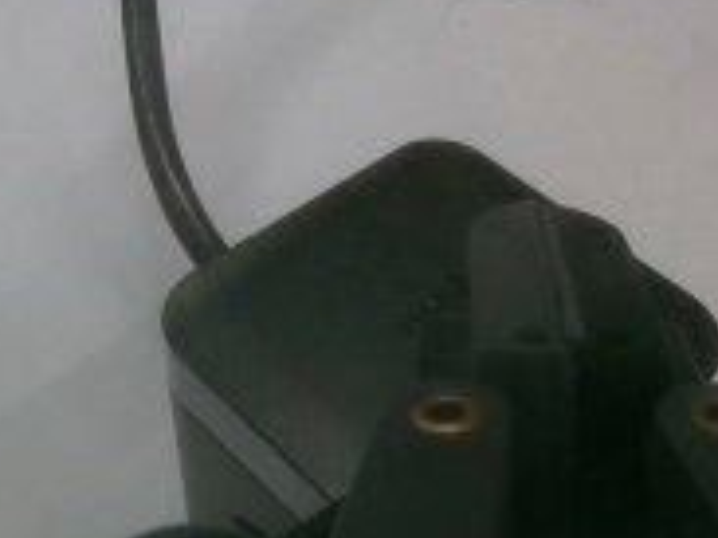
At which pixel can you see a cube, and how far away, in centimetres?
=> x=300, y=296, 11 cm
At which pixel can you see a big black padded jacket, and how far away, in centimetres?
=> no big black padded jacket visible
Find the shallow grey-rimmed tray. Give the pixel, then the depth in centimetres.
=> not in view
